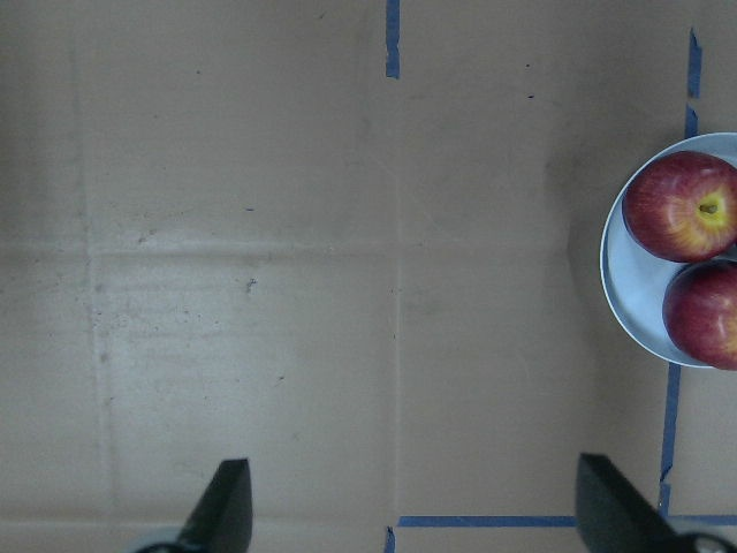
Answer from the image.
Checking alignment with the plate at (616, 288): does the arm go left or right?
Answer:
right
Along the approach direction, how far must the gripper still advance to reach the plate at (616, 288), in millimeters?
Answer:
272 millimeters
